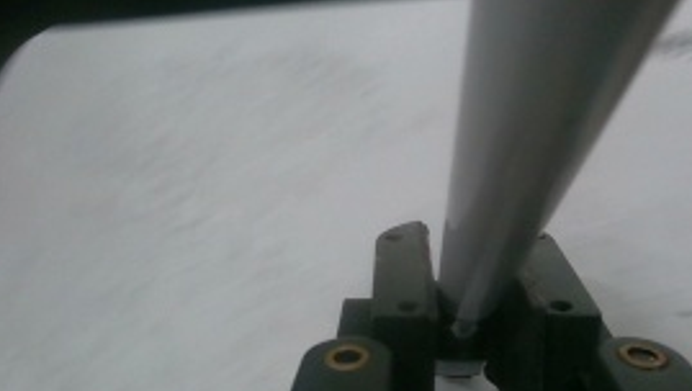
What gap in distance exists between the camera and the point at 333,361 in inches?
2.78

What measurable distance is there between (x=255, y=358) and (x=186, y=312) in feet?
0.117

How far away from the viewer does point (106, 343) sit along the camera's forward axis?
0.642 feet

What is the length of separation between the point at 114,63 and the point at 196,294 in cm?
14.8

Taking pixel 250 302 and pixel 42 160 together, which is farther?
pixel 42 160

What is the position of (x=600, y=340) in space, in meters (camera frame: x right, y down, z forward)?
(0.034, 0.019, 0.070)

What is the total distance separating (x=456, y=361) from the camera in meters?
0.092

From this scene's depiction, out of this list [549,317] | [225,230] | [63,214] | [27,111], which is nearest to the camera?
[549,317]

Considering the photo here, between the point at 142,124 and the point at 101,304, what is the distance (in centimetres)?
7.5

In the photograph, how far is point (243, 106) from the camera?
8.01 inches

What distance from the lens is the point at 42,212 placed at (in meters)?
0.262

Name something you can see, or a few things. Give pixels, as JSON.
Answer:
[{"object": "grey marker", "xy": [536, 96]}]

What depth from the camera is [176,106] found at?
0.230 m

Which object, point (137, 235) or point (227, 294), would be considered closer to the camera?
point (227, 294)

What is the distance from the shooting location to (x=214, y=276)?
0.177m

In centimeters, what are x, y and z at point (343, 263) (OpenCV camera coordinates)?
(0.0, 1.8, 14.9)

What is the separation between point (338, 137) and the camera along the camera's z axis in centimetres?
16.9

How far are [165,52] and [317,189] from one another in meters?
0.124
